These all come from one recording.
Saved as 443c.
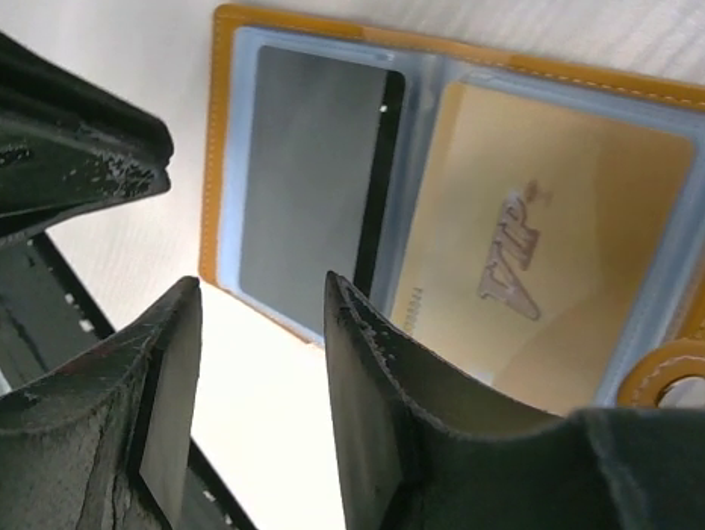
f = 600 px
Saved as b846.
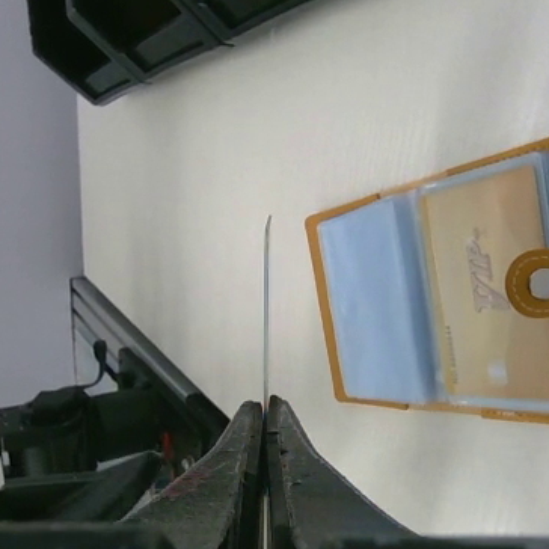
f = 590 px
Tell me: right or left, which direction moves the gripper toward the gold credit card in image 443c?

right

